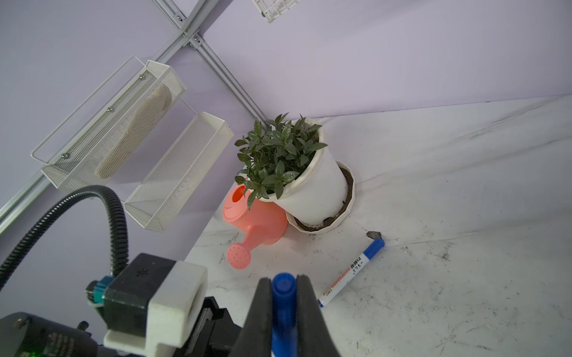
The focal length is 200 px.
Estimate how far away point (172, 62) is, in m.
0.596
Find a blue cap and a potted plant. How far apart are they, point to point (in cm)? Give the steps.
Blue cap: at (378, 244), depth ~ 30.8 cm
Potted plant: at (302, 194), depth ~ 32.0 cm
Offset in the image plane ~ 13.6 cm
Depth offset = 32.0 - 30.8 = 1.2 cm
Straight-line distance = sqrt(offset in the image plane**2 + depth offset**2) = sqrt(13.6**2 + 1.2**2) = 13.7 cm
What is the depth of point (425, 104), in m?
0.398
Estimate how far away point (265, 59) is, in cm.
54.7
